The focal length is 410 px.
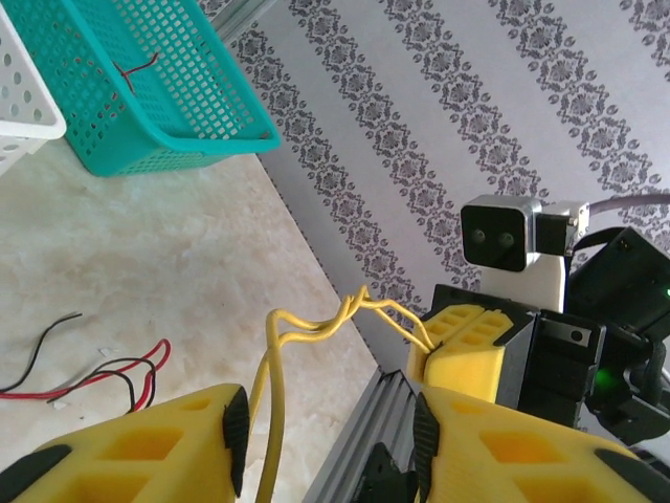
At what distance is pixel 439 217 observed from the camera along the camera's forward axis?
713 millimetres

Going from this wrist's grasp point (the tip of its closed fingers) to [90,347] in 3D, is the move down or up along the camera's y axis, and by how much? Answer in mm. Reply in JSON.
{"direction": "down", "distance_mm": 34}

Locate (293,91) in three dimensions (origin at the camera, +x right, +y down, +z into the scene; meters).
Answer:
(-0.064, -0.304, 0.767)

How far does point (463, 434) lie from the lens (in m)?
0.069

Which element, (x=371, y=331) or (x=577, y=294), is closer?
(x=577, y=294)

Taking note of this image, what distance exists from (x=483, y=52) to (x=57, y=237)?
64.3cm

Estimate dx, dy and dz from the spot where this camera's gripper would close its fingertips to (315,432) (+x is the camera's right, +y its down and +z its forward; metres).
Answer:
(-0.015, 0.170, 0.380)

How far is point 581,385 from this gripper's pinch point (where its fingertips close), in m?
0.191

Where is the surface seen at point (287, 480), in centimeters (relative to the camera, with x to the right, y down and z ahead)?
(-4.0, 22.0, 40.0)

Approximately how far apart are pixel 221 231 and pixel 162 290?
0.148 meters

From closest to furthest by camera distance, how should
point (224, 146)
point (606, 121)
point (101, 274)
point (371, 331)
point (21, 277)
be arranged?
point (21, 277) → point (101, 274) → point (224, 146) → point (606, 121) → point (371, 331)

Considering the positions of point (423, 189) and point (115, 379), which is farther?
point (423, 189)

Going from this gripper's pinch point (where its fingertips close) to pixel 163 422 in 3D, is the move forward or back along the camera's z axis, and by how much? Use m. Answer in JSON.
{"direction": "back", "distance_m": 0.021}

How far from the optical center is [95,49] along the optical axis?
309 mm

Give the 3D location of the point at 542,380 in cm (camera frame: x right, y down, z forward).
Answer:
(12.3, 7.2, 23.5)

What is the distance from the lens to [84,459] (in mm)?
62

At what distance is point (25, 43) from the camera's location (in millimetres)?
347

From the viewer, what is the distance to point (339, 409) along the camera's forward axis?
541mm

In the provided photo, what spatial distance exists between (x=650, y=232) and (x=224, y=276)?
622 mm

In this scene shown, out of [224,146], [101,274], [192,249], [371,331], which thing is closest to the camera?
[101,274]

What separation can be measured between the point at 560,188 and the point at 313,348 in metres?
0.457

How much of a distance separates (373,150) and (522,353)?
0.570 meters

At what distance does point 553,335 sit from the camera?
0.775ft

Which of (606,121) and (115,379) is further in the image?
(606,121)

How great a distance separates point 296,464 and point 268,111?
62.0 centimetres

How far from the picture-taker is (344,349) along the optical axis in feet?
2.091

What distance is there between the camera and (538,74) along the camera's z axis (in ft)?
2.058
